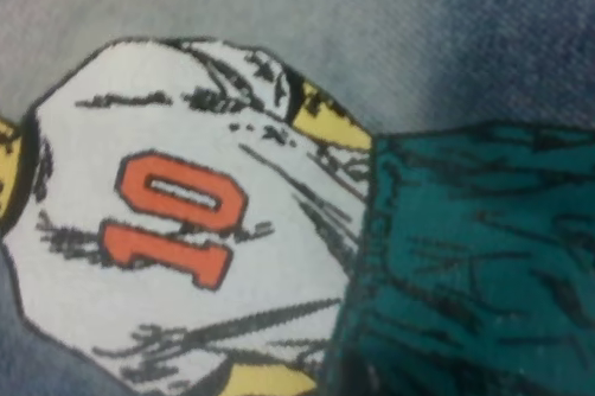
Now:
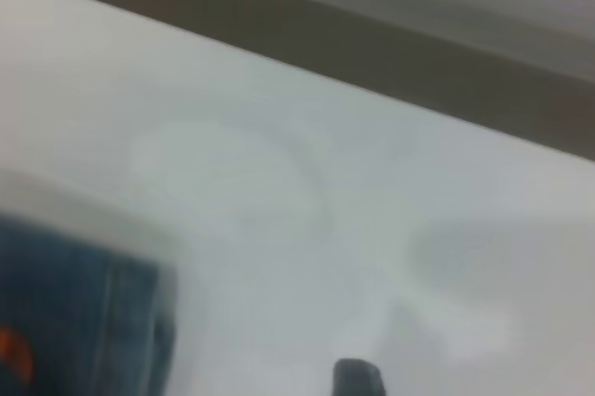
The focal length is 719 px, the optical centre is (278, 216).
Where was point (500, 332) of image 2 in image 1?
out of view
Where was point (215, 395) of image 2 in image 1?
out of view
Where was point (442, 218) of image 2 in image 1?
out of view
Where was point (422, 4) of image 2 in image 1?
out of view
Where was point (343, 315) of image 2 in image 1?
out of view
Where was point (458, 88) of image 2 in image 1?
out of view
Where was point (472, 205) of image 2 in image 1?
out of view
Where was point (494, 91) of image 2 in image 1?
out of view
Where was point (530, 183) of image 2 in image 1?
out of view
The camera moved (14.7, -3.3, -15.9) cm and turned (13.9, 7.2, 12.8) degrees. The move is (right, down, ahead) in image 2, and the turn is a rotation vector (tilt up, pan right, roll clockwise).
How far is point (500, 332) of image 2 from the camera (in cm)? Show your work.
Match in image 1: out of view, so can't triangulate
Depth by eye ≈ 29.4 cm
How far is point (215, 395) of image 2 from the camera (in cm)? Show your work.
Match in image 1: out of view, so can't triangulate
Depth by eye ≈ 30.3 cm
